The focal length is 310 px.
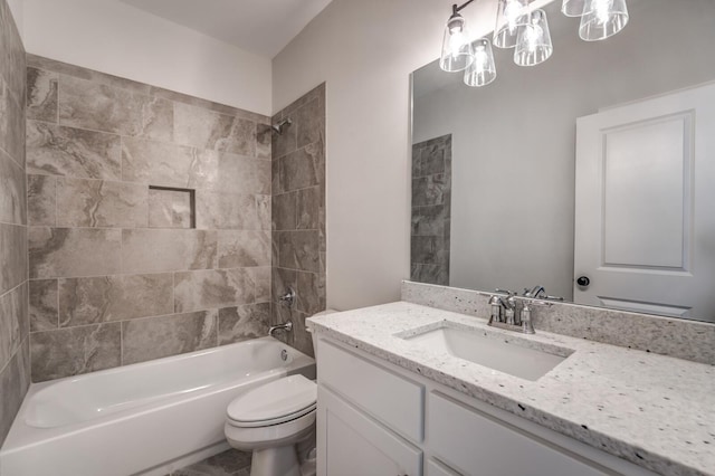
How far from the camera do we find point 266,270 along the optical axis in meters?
2.69

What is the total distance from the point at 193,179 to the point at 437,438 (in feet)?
7.61

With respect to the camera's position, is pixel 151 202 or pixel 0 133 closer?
pixel 0 133

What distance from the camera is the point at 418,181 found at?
1.49 metres

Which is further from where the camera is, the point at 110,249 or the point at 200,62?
the point at 200,62

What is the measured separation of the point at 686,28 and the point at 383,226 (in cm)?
124

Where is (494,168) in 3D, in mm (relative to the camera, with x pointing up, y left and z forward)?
(280, -550, 1228)

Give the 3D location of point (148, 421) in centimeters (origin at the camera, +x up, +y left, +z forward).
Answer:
(-92, 104, 152)

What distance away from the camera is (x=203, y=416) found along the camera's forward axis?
169 cm

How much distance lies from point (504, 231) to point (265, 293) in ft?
6.85

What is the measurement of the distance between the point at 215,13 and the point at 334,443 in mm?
2687

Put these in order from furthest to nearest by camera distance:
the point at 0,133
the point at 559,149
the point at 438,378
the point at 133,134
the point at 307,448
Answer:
the point at 133,134, the point at 307,448, the point at 0,133, the point at 559,149, the point at 438,378

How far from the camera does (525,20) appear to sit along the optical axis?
40.8 inches

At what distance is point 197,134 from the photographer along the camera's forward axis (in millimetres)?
2334

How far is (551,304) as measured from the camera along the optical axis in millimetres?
1023

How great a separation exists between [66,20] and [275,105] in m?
1.35

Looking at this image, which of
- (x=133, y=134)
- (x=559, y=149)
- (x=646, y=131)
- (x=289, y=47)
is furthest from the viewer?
(x=289, y=47)

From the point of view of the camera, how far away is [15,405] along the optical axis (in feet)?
4.75

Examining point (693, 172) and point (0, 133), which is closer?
point (693, 172)

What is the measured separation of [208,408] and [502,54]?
87.8 inches

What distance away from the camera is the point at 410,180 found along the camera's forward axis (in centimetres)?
153

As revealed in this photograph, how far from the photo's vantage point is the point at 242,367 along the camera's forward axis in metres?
2.41

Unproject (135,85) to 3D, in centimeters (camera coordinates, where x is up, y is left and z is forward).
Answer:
(104, 152, 209)
